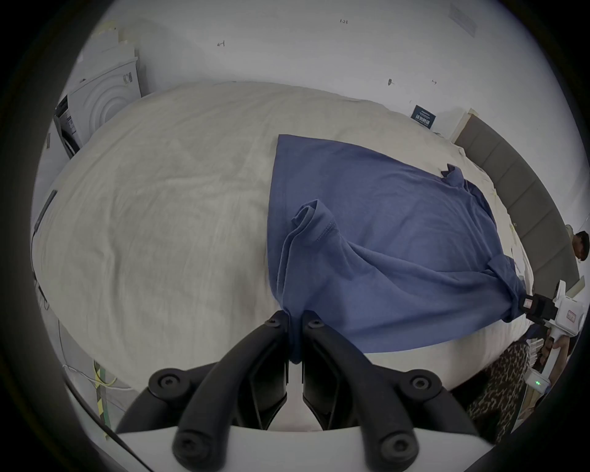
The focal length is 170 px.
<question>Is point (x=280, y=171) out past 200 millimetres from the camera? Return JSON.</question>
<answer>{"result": true}</answer>
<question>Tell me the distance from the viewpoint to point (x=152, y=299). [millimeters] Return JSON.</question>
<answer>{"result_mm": 135}</answer>
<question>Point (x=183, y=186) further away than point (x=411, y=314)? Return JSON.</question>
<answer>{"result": true}</answer>
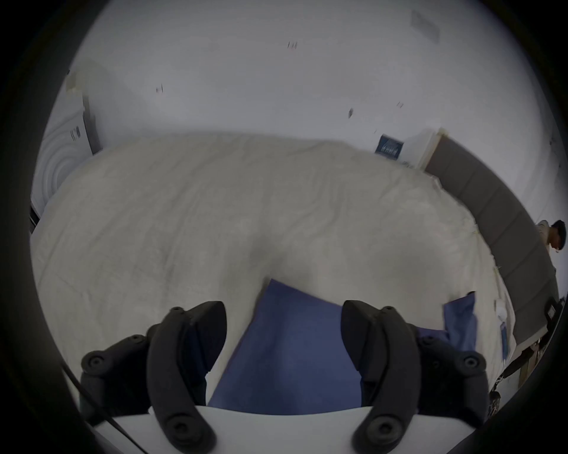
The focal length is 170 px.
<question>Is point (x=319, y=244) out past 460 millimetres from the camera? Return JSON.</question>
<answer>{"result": false}</answer>
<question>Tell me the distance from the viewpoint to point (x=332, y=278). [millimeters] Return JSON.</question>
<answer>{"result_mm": 245}</answer>
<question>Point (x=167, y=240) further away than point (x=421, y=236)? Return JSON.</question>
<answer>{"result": false}</answer>
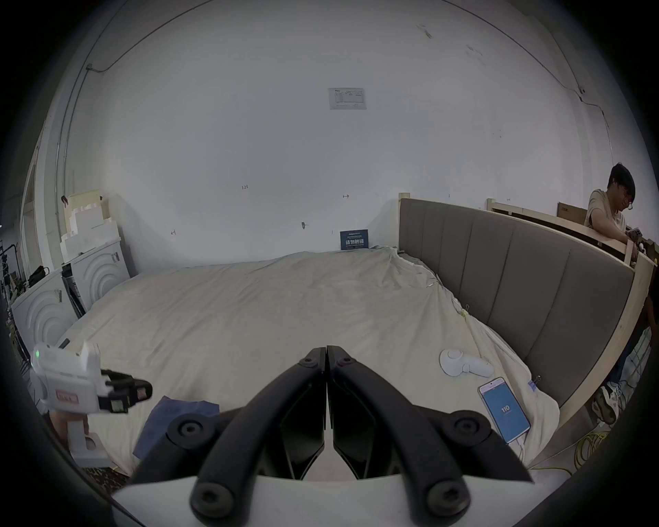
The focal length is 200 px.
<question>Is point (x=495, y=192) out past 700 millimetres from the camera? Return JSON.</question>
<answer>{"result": true}</answer>
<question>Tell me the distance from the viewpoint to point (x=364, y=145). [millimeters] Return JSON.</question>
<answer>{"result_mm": 1032}</answer>
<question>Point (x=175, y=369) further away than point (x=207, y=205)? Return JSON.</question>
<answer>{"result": false}</answer>
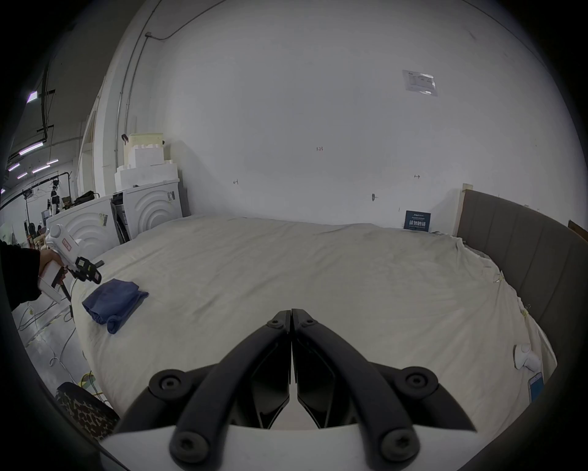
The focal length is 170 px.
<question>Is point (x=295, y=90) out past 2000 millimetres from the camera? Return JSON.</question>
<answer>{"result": false}</answer>
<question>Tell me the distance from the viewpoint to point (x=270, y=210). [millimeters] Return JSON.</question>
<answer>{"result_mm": 1237}</answer>
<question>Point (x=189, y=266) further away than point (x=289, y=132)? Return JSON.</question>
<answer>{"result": false}</answer>
